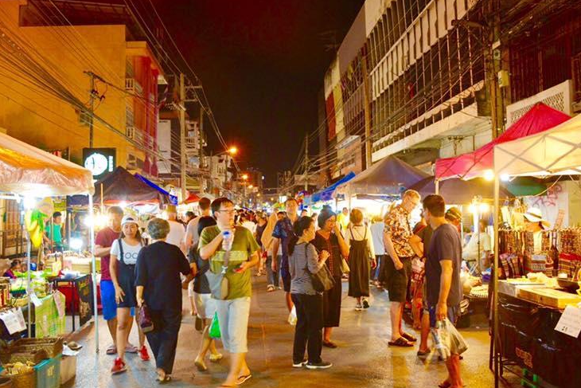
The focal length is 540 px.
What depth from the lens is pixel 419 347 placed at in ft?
26.0

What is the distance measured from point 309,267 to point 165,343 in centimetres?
199

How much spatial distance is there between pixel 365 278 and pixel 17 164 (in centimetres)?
667

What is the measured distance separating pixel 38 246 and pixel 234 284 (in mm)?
5941

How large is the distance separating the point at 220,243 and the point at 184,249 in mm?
3636

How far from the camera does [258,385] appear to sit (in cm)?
651

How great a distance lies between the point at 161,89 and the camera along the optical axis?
47.3 meters

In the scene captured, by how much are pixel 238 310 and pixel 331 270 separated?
2204mm

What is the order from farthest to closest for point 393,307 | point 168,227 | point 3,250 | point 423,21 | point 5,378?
point 423,21, point 3,250, point 393,307, point 168,227, point 5,378

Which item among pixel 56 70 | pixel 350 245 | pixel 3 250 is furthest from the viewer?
pixel 56 70

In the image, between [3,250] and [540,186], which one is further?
[3,250]

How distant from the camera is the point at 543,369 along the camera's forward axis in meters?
5.78

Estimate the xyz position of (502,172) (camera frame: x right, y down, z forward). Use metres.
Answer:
(2.49, -0.26, 6.40)

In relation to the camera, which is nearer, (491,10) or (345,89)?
(491,10)

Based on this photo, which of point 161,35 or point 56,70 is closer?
point 56,70

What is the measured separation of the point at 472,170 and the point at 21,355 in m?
7.36

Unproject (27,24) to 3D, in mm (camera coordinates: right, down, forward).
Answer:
(-15222, -9808, 30629)

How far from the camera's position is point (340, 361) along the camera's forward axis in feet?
24.9

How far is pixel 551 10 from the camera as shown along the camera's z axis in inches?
535

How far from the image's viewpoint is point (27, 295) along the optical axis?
7.89 meters

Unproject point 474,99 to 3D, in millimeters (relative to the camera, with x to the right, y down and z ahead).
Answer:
(6229, -3211, 18336)

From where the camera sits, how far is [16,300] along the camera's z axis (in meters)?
7.75

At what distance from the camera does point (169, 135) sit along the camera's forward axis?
46253 mm
